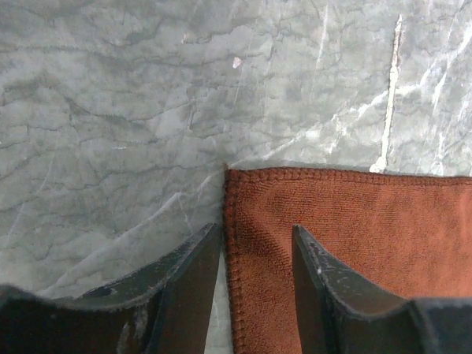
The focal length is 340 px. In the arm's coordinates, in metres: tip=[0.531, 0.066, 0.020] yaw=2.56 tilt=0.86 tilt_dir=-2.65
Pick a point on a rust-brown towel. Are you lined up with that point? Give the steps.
Rust-brown towel: pixel (454, 236)
Where the gripper would land if lowered straight down: (244, 226)
Gap right in the image ~ 0.170 m
Gap up in the image ~ -0.029 m
Image right, in the arm's axes = (cos(yaw), sin(yaw)) = (cos(2.56), sin(2.56)) = (-0.836, 0.549)
Image up, in the arm's axes = (-sin(yaw), cos(yaw)) = (-0.549, -0.836)
Move = gap right * image right + gap up * image up = 0.170 * (-0.836, 0.549) + (-0.029) * (-0.549, -0.836) = (-0.126, 0.118) m
Goal = tip + move = (0.531, 0.066) + (-0.126, 0.118) = (0.405, 0.184) m
Length of the move = sqrt((-0.126)**2 + 0.118**2) = 0.173 m
Lined up (within 0.02 m)? 0.173 >= 0.02, so no
